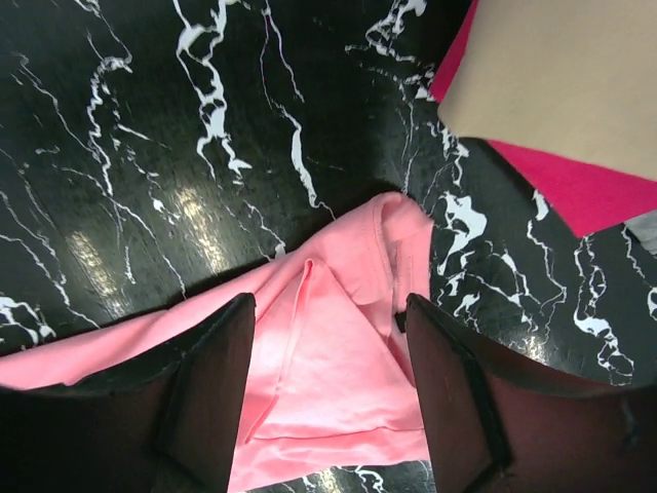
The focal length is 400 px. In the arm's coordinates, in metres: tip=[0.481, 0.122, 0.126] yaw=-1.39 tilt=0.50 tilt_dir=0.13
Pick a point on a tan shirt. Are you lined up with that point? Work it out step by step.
Tan shirt: at (554, 72)
Spot straight below the gripper: (324, 216)
Gap right in the picture ≈ 0.088 m
Gap up in the picture ≈ 0.081 m
Picture right, in the arm's axes = (cos(yaw), sin(yaw)) = (cos(-1.39), sin(-1.39)) = (0.180, -0.984)
Picture up, in the arm's axes = (-sin(yaw), cos(yaw)) = (0.984, 0.180)
Move = gap right × picture right + gap up × picture up = 0.088 × (0.180, -0.984) + 0.081 × (0.984, 0.180) = (0.096, -0.072) m
Target = tip + move = (0.481, 0.122) + (0.096, -0.072) = (0.577, 0.050) m
Length of the move = √(0.096² + (-0.072)²) = 0.120 m
Lined up (within 0.02 m)? 0.120 ≥ 0.02, so no
